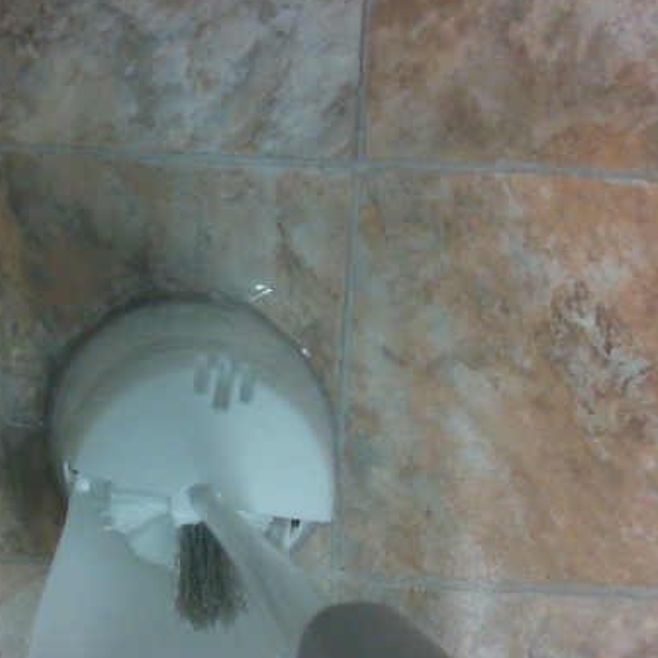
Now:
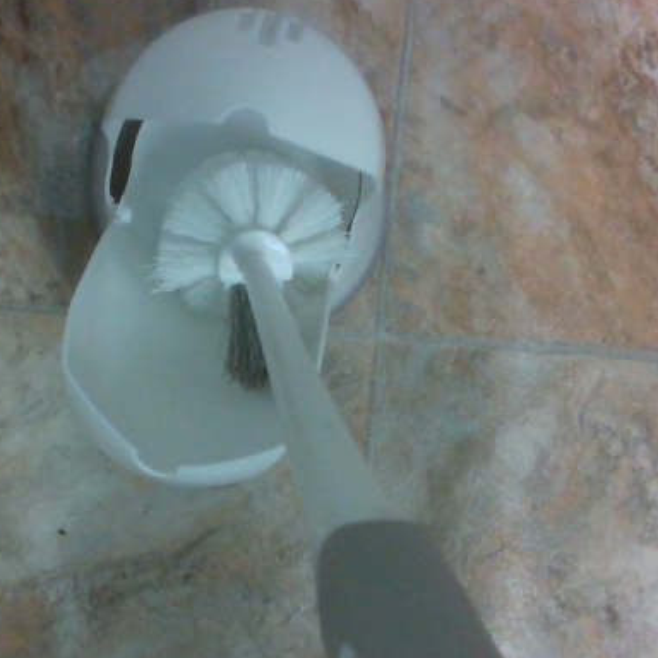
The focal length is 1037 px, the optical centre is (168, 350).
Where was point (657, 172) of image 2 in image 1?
[590, 414]
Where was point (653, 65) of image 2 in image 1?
[583, 314]
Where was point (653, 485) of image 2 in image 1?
out of view
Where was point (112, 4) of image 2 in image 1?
[64, 263]
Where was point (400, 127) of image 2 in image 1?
[345, 376]
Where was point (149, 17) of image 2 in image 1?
[101, 275]
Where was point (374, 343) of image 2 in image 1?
[329, 584]
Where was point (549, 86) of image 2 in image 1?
[484, 337]
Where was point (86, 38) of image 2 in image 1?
[39, 296]
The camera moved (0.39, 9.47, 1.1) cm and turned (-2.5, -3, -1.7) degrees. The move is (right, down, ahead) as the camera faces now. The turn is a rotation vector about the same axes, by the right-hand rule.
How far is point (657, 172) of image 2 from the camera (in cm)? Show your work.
In image 1: (590, 414)
Lens distortion: too large to triangulate
Depth: about 46.5 cm
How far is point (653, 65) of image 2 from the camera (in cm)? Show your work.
In image 1: (583, 314)
Lens distortion: small
Corrected for the turn = (583, 314) rotated by (2.5, 3, 1.7) degrees = (650, 281)
Shift in y = 281 - 65 = 216 px
Pixels from centre = 281 - 350 = -69 px
Depth = (focal length * move down - pixels from centre * move ahead) / shift = (1037 * 9.47 - (-69) * 1.1) / 216 = (9820.39 - (-75.9)) / 216 = 9896.29 / 216 = 45.8 cm
